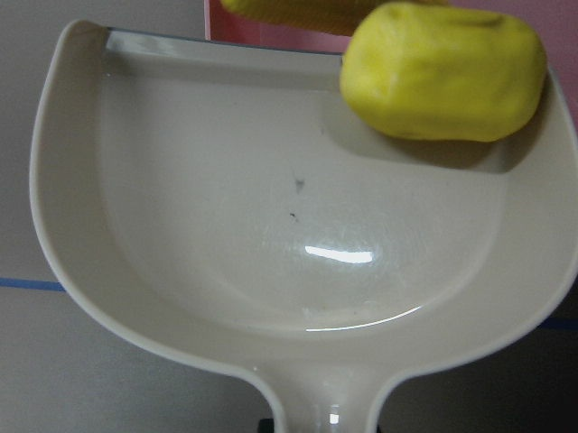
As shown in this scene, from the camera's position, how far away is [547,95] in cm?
20.9

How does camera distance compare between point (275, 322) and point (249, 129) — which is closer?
point (275, 322)

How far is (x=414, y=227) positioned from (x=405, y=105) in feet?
0.217

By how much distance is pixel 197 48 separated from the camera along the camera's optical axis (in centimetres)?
22.5

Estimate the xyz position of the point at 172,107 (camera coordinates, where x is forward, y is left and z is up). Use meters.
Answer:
(0.230, 0.064, 0.061)

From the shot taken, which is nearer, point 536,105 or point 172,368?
point 536,105

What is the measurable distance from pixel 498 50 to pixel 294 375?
0.523ft

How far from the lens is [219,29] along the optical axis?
29.2cm

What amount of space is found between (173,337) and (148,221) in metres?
0.073

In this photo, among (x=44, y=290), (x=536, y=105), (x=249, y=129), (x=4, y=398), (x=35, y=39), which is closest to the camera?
(x=536, y=105)

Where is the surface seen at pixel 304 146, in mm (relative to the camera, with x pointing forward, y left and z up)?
(229, -8, 40)

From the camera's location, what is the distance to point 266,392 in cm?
14.5

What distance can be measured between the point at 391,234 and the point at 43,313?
0.418 metres

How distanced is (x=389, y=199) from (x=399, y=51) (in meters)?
0.075

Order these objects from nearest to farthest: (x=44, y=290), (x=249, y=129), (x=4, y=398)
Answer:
(x=249, y=129) < (x=44, y=290) < (x=4, y=398)

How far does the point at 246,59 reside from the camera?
22.7 cm

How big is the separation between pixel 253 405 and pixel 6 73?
42.1 centimetres

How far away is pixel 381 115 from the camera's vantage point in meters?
0.191

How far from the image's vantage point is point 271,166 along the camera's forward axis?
0.739ft

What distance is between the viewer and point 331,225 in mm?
218

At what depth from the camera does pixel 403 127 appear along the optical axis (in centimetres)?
19.4

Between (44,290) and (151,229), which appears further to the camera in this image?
(44,290)

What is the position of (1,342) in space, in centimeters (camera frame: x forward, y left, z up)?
(48.1, 33.2, -14.2)
